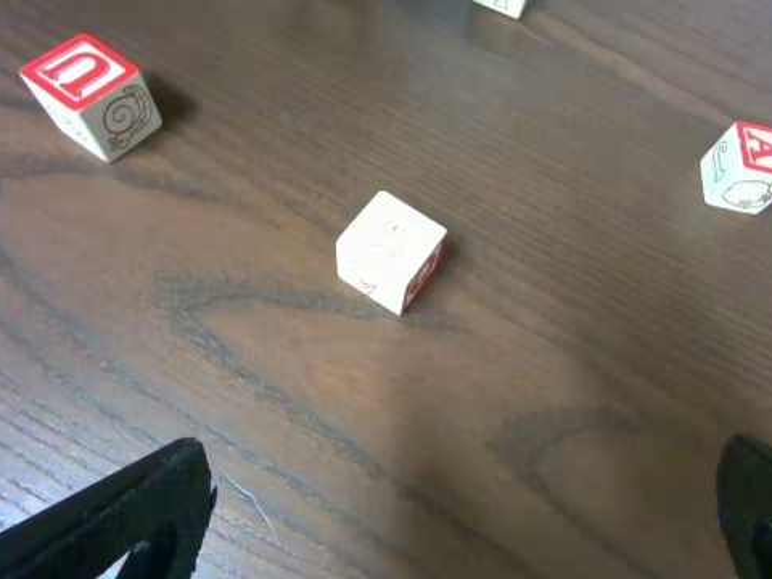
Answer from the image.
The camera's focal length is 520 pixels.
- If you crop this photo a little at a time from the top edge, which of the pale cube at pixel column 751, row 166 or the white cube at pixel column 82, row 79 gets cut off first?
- the white cube
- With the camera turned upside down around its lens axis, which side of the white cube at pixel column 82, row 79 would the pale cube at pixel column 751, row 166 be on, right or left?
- left
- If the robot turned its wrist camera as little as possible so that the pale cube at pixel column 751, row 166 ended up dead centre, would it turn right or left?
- right
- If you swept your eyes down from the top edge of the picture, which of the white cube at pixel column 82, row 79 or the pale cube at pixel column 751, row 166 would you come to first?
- the white cube
